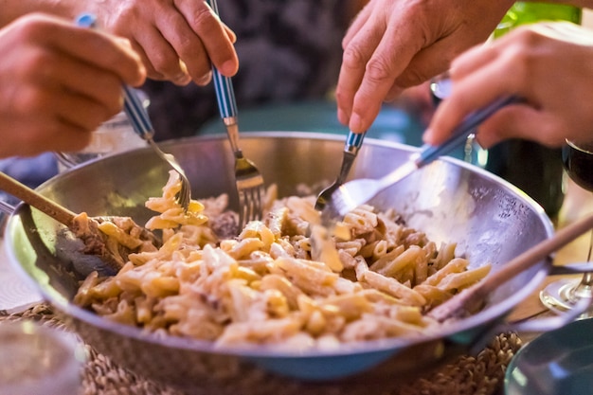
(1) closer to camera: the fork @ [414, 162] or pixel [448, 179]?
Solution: Going with the fork @ [414, 162].
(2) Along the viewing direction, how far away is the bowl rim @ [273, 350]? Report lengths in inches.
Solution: 21.9 in from the camera.
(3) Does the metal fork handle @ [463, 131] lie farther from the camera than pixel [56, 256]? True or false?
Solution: False
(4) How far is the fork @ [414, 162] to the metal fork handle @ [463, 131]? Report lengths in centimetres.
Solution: Around 5.1 cm, point to point.
